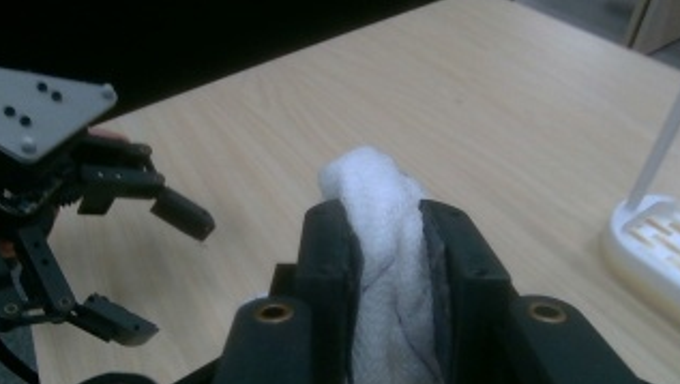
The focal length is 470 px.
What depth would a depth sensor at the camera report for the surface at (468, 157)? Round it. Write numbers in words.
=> Thirty-nine centimetres.
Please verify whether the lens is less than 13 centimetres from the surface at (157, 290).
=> Nope.
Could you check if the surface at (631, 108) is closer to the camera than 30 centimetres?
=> Nope.
